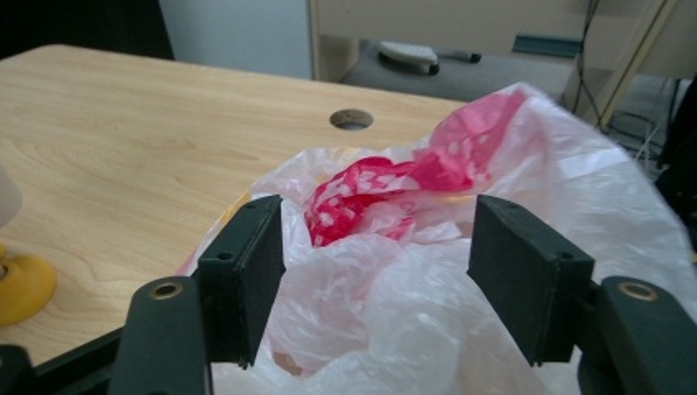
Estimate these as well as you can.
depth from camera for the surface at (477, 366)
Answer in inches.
Somewhere near 4.8 in.
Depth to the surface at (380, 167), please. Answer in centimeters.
Around 18.0 cm.
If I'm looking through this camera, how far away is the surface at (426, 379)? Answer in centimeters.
It's 12.1 cm away.
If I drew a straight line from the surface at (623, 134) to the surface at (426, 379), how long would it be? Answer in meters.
Roughly 1.668 m in a straight line.
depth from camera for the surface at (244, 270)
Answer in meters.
I'd estimate 0.069 m.
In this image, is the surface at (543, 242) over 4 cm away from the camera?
Yes.
